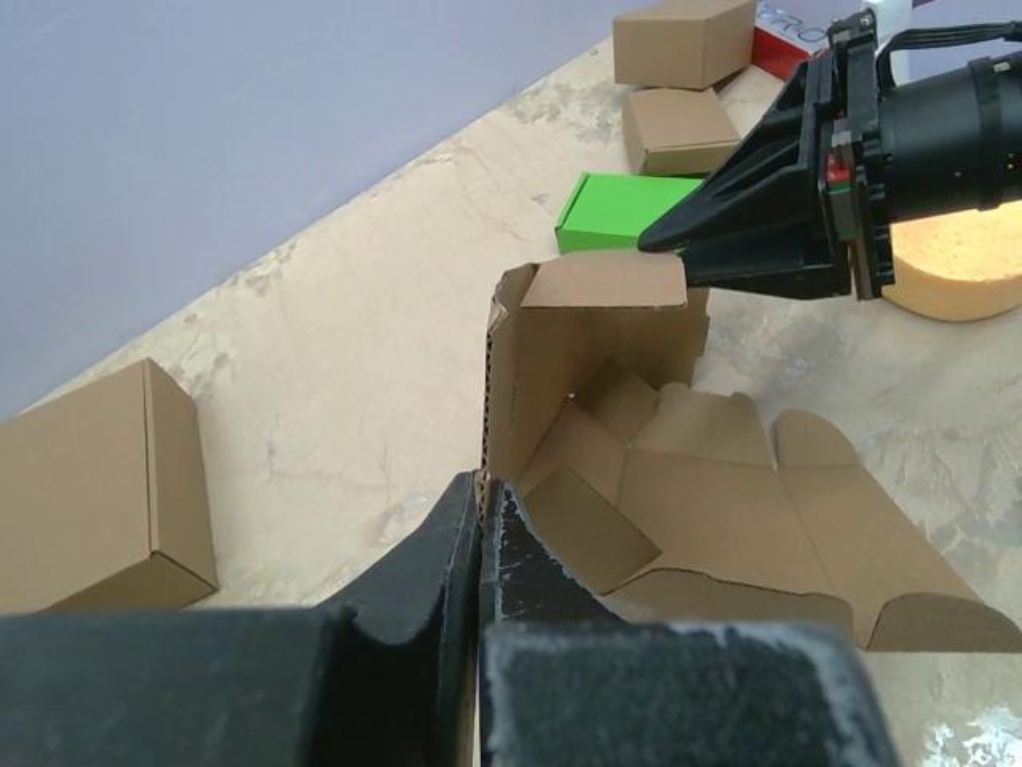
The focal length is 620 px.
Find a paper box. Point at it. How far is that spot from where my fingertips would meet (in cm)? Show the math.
Where the fingertips would meet: at (486, 491), depth ≈ 14.8 cm
Paper box: at (676, 43), depth ≈ 58.7 cm
Ahead = object depth - fingertip depth = 58.7 - 14.8 = 43.9 cm
Right of the fingertips ≈ 15.5 cm
Down from the fingertips ≈ -35.2 cm
Total distance = sqrt(ahead^2 + right^2 + down^2) = sqrt(43.9^2 + 15.5^2 + (-35.2)^2) = 58.4 cm
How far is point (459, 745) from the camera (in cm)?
7.7
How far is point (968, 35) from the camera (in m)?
0.25
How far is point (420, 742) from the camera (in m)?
0.06
